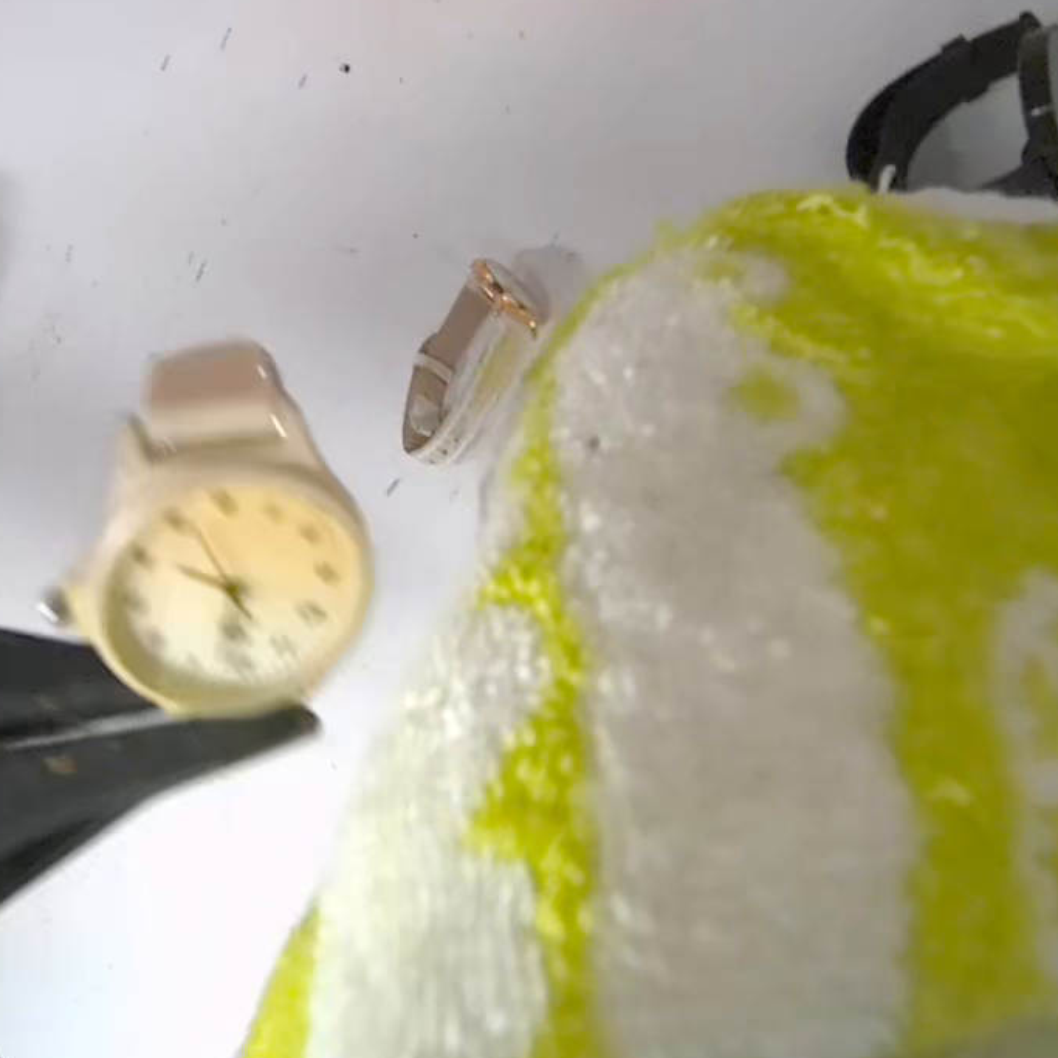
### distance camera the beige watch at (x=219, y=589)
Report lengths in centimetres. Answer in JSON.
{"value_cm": 11.6}

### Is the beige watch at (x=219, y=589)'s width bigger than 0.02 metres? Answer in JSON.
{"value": true}

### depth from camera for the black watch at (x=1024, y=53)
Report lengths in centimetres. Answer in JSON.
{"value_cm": 29.4}

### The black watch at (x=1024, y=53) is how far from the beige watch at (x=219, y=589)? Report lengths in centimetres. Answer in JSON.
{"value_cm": 29.8}

